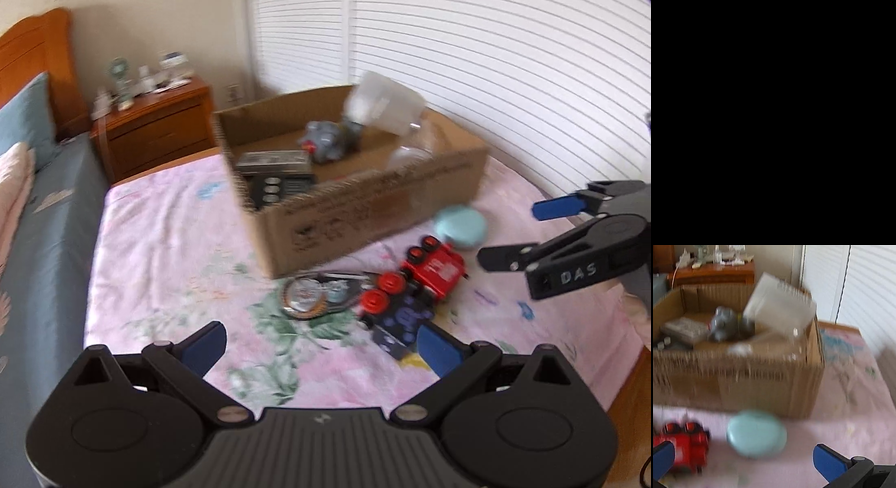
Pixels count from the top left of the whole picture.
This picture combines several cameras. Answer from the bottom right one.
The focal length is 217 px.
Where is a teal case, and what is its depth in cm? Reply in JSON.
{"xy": [756, 434], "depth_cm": 19.9}
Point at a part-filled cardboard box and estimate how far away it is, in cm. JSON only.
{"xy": [709, 378], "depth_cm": 20.5}
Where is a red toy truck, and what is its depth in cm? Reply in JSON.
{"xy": [682, 448], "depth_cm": 17.9}
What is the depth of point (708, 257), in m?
1.126
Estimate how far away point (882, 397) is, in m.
0.252
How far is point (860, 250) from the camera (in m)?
0.463
